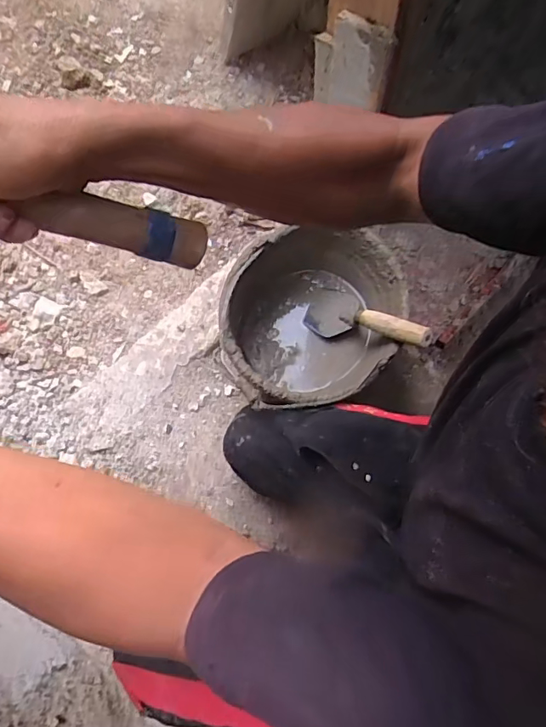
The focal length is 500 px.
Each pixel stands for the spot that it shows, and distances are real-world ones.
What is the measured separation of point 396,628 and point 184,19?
135.4 cm

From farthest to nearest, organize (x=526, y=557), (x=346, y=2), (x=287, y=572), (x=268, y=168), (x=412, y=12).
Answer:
(x=346, y=2), (x=412, y=12), (x=268, y=168), (x=287, y=572), (x=526, y=557)

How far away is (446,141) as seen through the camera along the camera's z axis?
1.072 ft

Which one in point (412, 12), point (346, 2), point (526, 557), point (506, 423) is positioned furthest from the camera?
point (346, 2)

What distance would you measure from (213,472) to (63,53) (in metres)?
1.028

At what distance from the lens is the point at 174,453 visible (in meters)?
0.829

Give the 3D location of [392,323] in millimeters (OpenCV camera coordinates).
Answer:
(173, -59, 719)

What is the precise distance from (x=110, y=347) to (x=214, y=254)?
0.268 metres

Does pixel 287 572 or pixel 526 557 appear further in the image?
pixel 287 572

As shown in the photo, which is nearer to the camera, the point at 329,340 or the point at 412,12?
the point at 412,12

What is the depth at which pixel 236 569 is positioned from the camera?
29.5 centimetres

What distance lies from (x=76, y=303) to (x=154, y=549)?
0.749 m

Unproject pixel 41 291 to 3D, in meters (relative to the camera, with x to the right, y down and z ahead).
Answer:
(-0.440, -0.136, 0.941)

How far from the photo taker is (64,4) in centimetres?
119.9

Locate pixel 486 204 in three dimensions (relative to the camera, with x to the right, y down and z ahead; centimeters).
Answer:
(13.3, -9.9, 30.9)

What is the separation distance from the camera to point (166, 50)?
1.143 metres

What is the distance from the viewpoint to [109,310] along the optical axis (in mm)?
941

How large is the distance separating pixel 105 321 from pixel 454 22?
0.740 metres

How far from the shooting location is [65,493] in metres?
0.286

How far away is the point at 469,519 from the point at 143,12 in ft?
4.492

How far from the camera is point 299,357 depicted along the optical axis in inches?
31.77

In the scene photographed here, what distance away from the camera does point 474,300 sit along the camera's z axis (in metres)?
0.872
